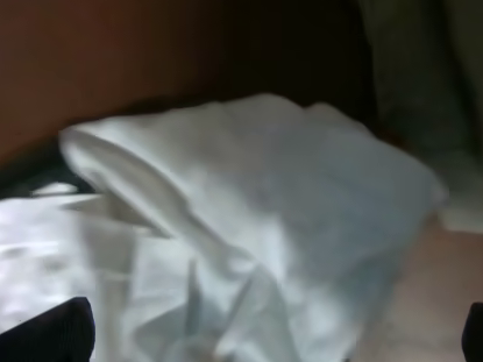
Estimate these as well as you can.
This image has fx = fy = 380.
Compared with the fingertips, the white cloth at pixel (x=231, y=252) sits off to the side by 1.8 centimeters left.
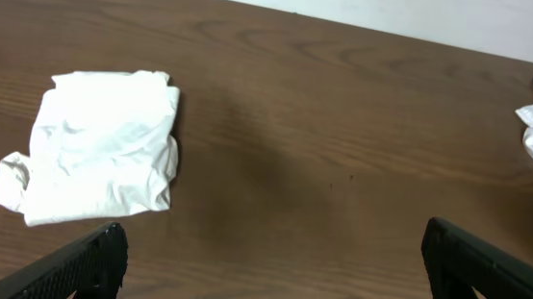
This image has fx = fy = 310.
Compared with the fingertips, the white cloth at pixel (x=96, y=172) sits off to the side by 19.2 centimeters left.
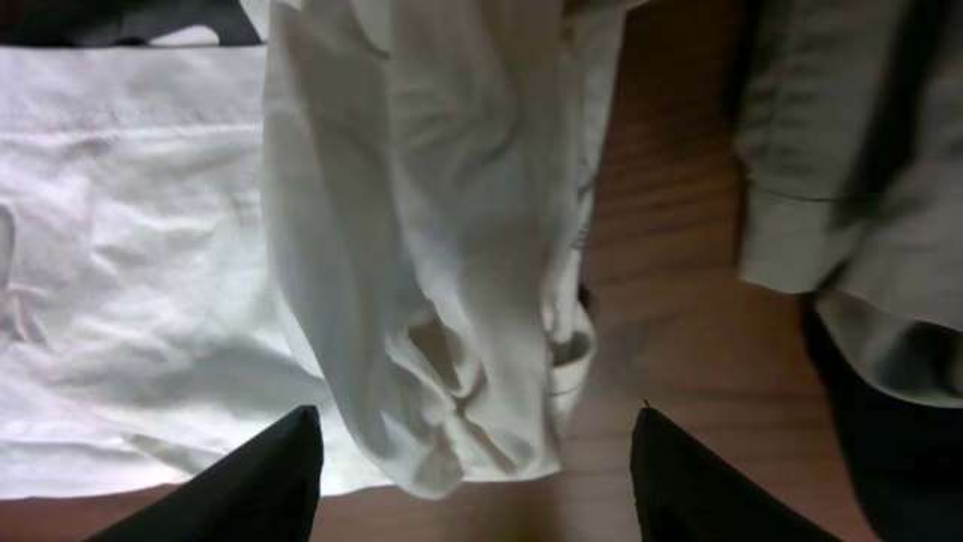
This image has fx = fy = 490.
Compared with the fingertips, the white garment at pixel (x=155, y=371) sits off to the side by 9.7 centimeters left.
